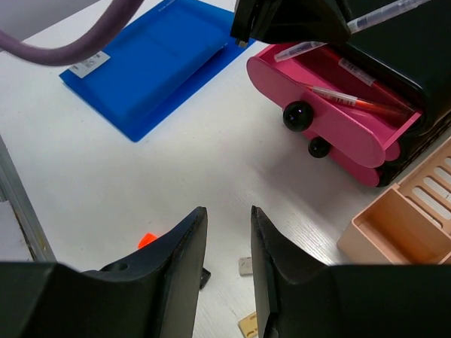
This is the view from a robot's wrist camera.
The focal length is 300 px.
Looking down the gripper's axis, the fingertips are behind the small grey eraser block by 7.6 centimetres.
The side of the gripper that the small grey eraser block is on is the right.
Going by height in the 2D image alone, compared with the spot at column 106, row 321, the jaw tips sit higher.
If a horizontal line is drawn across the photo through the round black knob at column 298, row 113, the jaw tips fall below it.
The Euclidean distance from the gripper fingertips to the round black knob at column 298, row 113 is 17.1 centimetres.
